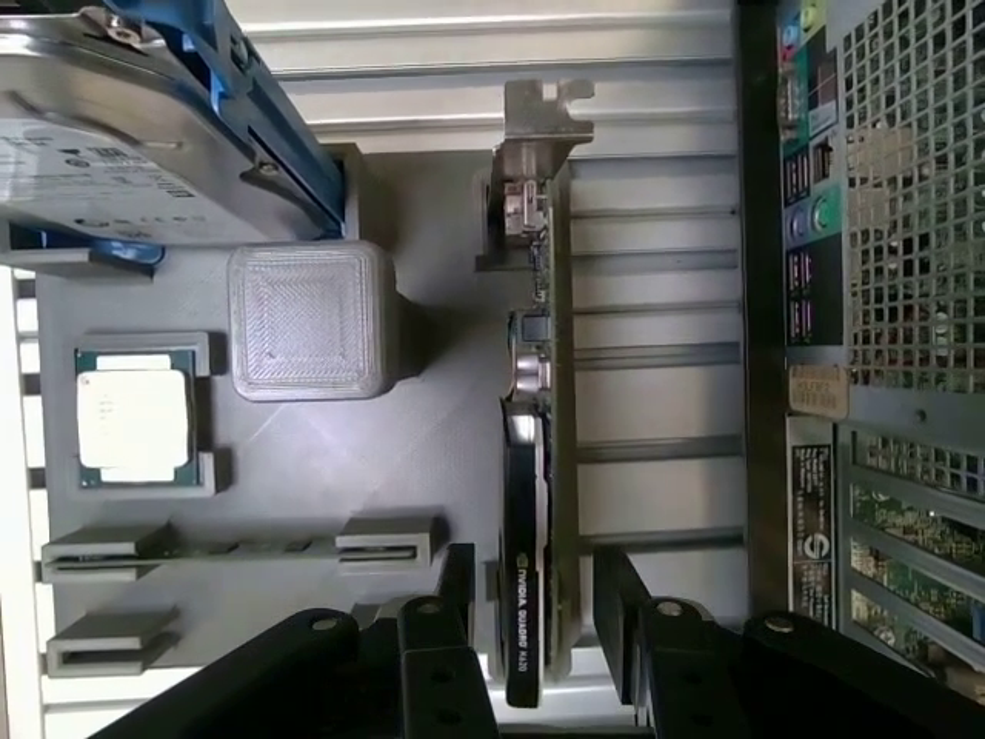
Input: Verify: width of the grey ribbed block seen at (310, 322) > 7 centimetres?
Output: No
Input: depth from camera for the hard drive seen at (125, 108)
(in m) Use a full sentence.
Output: The hard drive seen at (125, 108) sits 0.119 metres from the camera.
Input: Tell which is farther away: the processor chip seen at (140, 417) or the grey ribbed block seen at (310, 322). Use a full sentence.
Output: Out of the processor chip seen at (140, 417) and the grey ribbed block seen at (310, 322), the one further from the camera is the processor chip.
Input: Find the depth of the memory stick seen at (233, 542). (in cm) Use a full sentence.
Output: The memory stick seen at (233, 542) lies at roughly 24.8 centimetres from the camera.
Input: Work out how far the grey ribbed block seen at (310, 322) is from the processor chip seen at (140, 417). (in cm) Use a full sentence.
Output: The real-world distance between the grey ribbed block seen at (310, 322) and the processor chip seen at (140, 417) is approximately 16.2 centimetres.
